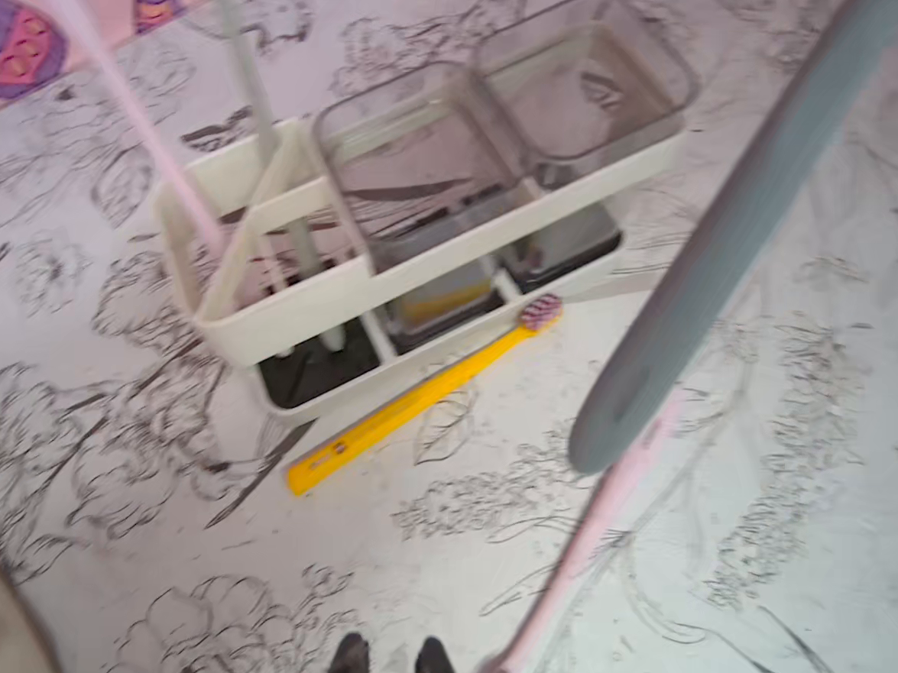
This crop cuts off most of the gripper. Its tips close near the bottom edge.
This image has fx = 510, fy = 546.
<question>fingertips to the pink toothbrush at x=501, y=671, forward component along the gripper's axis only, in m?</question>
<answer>Roughly 0.093 m.</answer>
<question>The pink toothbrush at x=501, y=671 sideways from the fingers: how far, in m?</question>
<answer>From here, 0.051 m to the right.</answer>
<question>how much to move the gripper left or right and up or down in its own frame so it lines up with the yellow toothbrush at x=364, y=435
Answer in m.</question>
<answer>It's 0.016 m to the left and 0.067 m down.</answer>
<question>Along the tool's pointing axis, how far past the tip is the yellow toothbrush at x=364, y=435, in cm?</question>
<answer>I'd say 17.3 cm.</answer>
